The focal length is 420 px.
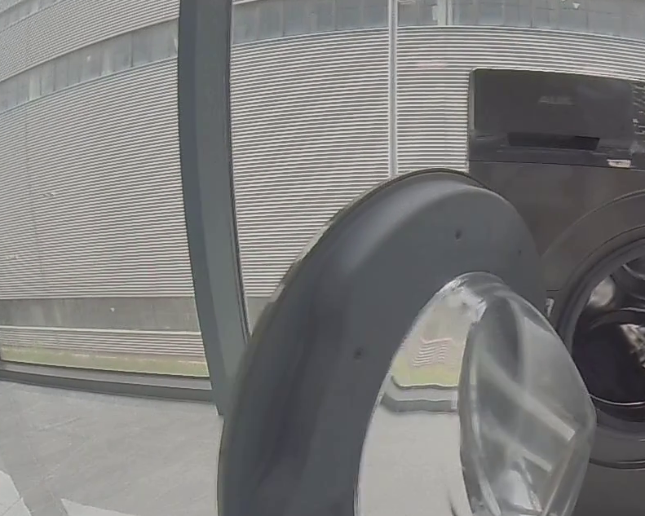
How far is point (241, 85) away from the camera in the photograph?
1286mm

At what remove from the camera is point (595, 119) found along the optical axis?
1.455ft

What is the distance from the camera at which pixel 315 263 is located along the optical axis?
0.802ft

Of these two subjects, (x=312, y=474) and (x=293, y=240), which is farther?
(x=293, y=240)

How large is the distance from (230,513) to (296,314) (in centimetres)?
11.6

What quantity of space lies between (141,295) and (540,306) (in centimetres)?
142.3

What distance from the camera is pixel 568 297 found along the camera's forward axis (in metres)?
0.501

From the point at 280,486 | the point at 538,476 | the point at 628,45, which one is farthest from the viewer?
the point at 628,45

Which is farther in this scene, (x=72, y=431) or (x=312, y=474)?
(x=72, y=431)

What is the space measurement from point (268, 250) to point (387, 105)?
55.5cm

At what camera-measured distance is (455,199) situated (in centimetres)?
30.2

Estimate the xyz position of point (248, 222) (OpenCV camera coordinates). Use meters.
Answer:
(-0.230, -0.108, 1.354)

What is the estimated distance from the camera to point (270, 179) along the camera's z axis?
130.8cm

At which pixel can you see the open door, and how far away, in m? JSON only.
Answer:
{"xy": [301, 407], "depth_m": 0.225}

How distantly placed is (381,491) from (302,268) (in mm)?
151

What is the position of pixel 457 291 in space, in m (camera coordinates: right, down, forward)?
(0.100, 0.024, 0.307)

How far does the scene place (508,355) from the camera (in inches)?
12.37

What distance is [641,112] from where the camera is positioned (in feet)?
1.391
